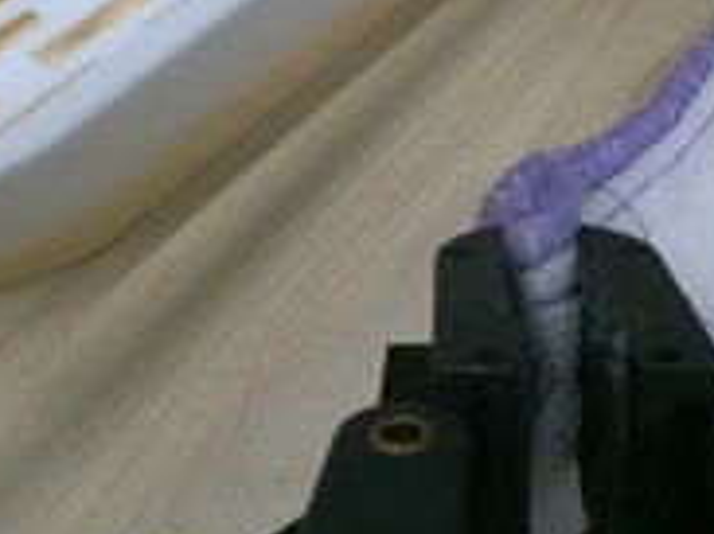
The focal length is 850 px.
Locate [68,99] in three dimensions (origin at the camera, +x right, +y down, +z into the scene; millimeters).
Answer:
(-38, -23, 118)

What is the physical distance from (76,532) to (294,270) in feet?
0.15

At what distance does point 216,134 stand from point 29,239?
0.03m

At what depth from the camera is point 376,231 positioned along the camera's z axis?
0.435ft

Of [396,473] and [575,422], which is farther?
[575,422]

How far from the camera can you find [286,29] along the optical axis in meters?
0.14

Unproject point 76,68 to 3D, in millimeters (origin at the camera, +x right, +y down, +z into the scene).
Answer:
(-44, -32, 139)

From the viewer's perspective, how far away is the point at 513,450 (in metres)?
0.07

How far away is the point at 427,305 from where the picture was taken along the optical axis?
124 millimetres

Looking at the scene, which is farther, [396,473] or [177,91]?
[177,91]

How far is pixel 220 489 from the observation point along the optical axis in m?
0.12

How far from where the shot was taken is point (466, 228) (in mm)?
130

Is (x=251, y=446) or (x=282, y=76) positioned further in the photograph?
(x=282, y=76)

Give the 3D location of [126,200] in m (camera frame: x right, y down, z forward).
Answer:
(-0.034, -0.010, 0.131)

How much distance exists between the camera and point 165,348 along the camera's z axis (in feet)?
0.41

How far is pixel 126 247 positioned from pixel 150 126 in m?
0.02

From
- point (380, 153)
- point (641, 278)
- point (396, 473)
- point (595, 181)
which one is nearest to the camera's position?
point (396, 473)

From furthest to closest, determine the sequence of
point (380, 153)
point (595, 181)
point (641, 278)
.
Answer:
1. point (380, 153)
2. point (595, 181)
3. point (641, 278)

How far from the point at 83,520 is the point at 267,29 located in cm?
7.4

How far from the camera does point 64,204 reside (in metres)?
0.12

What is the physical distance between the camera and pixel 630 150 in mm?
120
